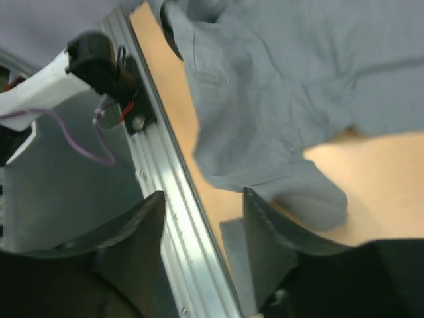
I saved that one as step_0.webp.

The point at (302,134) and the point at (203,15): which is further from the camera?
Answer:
The point at (203,15)
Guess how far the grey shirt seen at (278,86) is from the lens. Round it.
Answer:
0.42 m
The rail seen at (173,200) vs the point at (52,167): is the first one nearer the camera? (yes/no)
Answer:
Yes
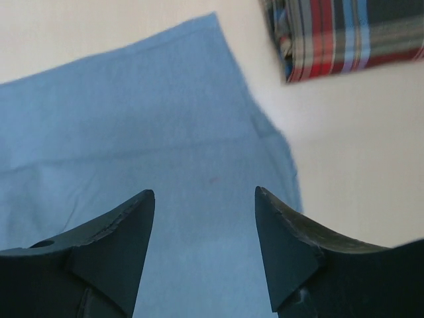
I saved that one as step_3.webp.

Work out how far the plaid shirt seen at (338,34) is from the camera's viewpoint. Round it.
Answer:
0.21 m
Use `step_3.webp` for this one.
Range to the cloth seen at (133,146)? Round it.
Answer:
0.25 m
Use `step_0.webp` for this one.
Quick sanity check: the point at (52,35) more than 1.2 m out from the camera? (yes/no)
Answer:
No
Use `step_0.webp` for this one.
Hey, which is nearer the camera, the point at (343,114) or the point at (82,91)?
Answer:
The point at (343,114)
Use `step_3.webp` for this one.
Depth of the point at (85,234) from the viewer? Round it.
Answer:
0.08 m
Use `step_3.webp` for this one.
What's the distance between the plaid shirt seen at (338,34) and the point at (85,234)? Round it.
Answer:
0.23 m
